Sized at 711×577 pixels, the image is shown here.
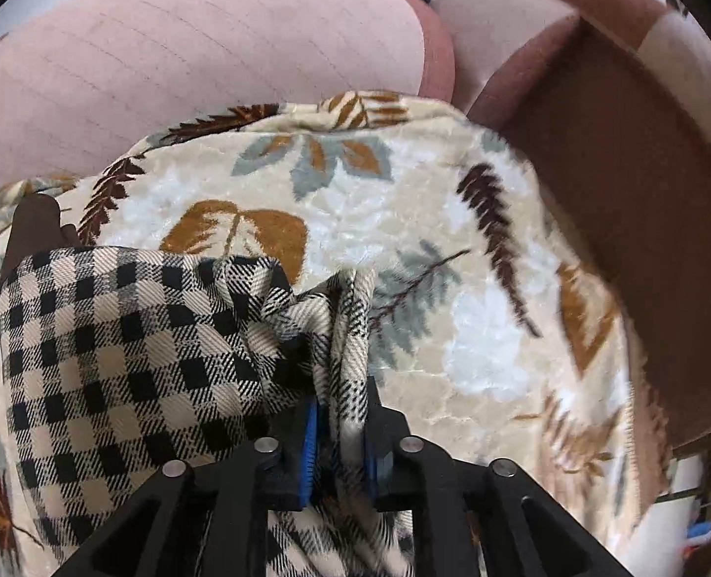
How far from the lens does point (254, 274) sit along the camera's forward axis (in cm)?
14.5

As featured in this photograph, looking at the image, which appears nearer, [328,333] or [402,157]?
[328,333]

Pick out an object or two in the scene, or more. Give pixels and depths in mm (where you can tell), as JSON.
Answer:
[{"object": "brown armrest", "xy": [616, 199]}, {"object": "black-and-beige checked garment", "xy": [137, 352], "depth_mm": 107}, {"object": "pink backrest cushion", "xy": [187, 76], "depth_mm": 218}]

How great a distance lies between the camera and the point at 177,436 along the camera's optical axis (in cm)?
9.7

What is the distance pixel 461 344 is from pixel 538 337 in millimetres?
111

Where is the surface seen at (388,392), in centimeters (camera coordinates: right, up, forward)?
(2.3, -7.1, 20.1)

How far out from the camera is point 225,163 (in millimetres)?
254

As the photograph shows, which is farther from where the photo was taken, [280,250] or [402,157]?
[402,157]

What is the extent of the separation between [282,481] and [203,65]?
1.133 feet

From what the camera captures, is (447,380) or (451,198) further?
(451,198)

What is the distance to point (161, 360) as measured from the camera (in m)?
0.110

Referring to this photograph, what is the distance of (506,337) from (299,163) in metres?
0.256

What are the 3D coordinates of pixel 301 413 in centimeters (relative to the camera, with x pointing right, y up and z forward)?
(-1.7, -3.9, 8.8)

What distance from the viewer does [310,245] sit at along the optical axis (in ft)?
0.774

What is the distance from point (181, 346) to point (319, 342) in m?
0.064

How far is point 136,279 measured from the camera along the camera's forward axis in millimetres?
121

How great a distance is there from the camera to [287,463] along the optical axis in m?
0.068

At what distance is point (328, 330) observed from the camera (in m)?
0.112
